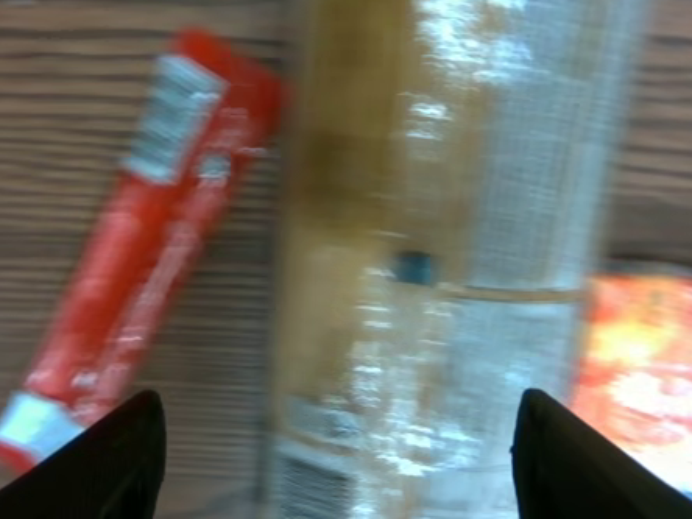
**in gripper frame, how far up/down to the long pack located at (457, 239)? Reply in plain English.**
The gripper should go 2.1 centimetres up.

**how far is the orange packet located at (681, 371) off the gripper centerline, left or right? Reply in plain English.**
9.4 centimetres to the right, roughly.

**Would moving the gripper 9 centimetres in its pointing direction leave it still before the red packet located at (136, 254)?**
Nope

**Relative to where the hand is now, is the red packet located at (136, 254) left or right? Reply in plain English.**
My answer: left.

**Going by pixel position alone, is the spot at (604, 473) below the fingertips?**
Yep.

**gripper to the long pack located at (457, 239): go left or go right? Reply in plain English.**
From what I can see, right.

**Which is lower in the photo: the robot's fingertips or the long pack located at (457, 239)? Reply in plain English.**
The robot's fingertips are lower in the photo.

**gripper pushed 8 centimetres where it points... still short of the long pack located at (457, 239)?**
Nope

